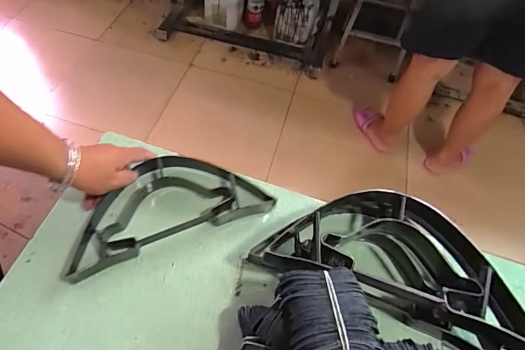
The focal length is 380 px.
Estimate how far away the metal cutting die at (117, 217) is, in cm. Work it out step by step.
Opposite edges: (63, 277), (275, 198)
Actual span ≈ 31.6 cm
Span in the image = √((275 − 63)² + (277 − 198)²) = 226 px
Depth = focal length × actual span ÷ span in the image = 380 × 31.6 ÷ 226 = 53.1 cm
